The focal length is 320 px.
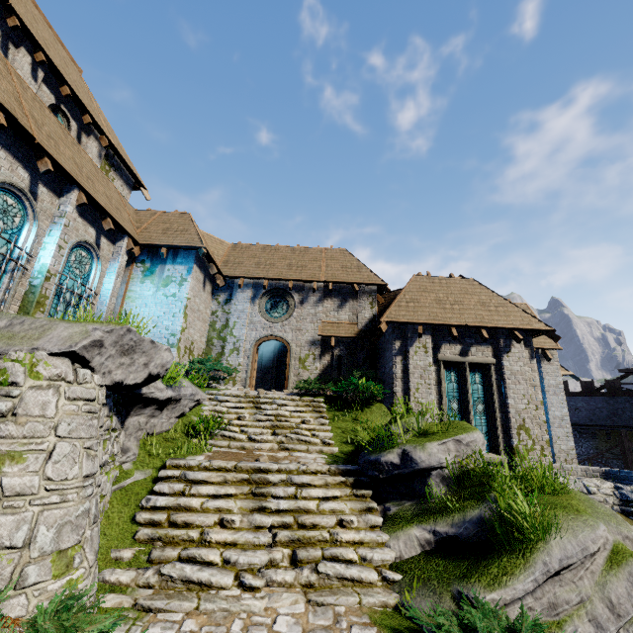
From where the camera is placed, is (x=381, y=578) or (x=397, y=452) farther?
(x=397, y=452)

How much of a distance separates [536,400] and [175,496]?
1321 cm

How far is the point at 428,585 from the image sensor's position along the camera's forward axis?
512 centimetres

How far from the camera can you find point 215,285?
57.1ft

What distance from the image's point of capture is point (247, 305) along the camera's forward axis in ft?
55.3

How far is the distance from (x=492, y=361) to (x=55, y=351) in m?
13.9

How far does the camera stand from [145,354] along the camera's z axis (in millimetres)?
6320

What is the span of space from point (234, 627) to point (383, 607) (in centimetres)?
234

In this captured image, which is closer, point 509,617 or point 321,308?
point 509,617

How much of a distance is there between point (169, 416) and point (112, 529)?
11.4 feet

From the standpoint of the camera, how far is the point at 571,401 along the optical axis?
31.1m

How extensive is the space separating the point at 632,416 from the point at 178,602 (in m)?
38.5

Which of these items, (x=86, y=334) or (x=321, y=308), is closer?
(x=86, y=334)

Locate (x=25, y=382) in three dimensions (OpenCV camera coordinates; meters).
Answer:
(-4.02, 0.91, 4.37)

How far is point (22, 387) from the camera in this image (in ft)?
14.2

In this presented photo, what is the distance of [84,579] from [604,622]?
23.5ft

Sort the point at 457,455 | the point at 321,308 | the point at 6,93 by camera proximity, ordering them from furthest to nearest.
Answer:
the point at 321,308, the point at 6,93, the point at 457,455

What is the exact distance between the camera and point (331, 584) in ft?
17.4

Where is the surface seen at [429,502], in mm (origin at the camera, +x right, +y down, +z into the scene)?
(2312, 3806, 6461)

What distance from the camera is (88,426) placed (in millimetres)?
4707

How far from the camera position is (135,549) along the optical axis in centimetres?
546

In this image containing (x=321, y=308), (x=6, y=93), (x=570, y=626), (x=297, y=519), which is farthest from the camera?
(x=321, y=308)

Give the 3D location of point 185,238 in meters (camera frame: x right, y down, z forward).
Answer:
(-6.11, -3.62, 14.77)
